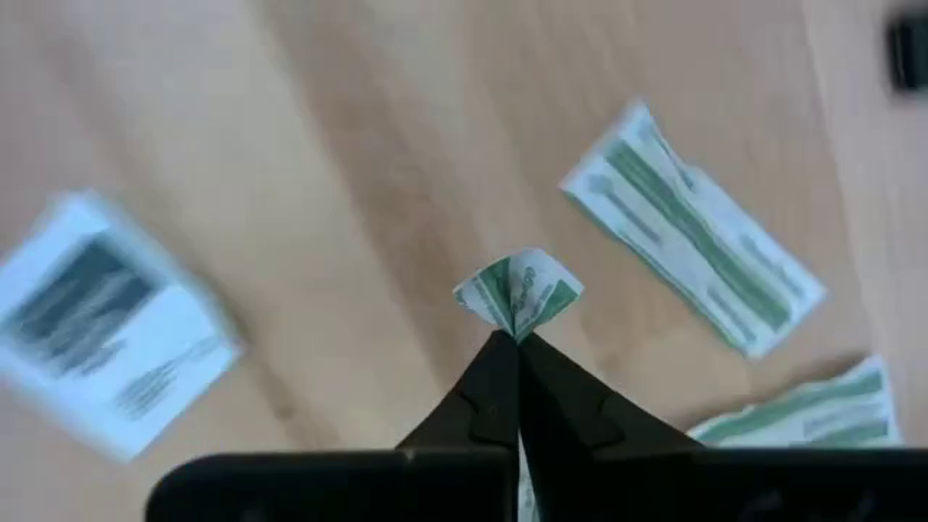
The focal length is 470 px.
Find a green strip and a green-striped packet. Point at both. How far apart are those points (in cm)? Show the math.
Green strip: pixel (759, 296), depth ≈ 15.0 cm
Green-striped packet: pixel (653, 200), depth ≈ 13.8 cm
Difference across the image ≈ 4.9 cm
Depth difference = 15.0 − 13.8 = 1.2 cm
Straight-line distance = √(difference across the image² + depth difference²) = √(4.9² + 1.2²) = 5.0 cm
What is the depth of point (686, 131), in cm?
13.5
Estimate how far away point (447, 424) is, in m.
0.064
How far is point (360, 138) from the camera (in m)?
0.122
